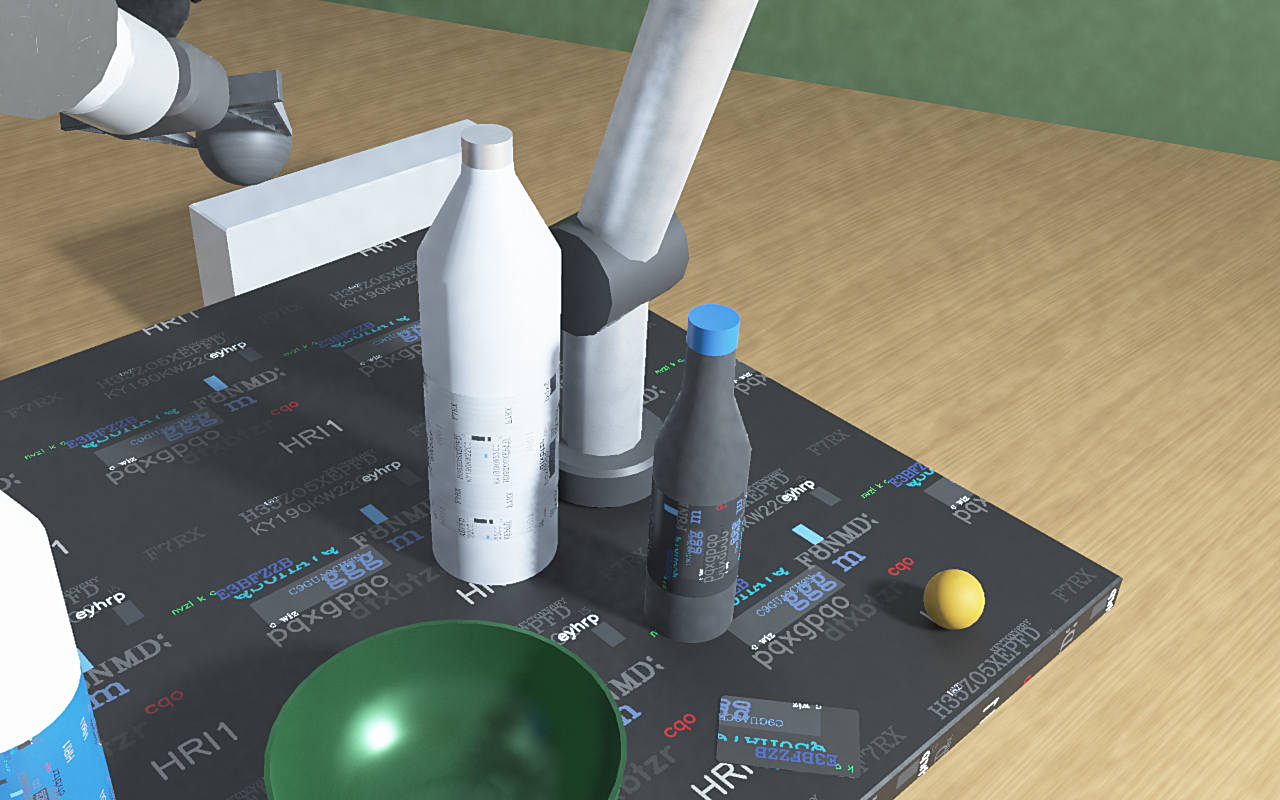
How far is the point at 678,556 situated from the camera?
2.822 ft

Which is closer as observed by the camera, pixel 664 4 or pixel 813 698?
pixel 664 4

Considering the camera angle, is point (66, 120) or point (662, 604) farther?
point (662, 604)

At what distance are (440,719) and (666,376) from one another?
1.415 feet

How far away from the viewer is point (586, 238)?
89.5 cm

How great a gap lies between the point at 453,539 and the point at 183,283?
6.733ft

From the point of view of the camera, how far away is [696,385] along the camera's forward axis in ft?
2.640

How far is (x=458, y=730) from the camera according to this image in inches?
31.86

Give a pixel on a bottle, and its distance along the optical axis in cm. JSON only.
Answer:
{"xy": [699, 489], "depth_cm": 82.7}

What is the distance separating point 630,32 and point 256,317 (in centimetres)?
292.6

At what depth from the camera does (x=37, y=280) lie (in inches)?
108.98

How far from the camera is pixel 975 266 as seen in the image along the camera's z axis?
2993mm

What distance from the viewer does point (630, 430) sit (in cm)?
100.4

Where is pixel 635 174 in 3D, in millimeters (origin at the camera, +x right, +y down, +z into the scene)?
(-3, -141, 859)

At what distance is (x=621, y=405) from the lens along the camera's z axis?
0.984 meters

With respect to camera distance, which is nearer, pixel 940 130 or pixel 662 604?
pixel 662 604

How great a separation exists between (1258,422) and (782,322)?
90.8 centimetres

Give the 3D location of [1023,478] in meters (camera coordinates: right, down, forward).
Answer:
(0.661, 0.135, 2.365)
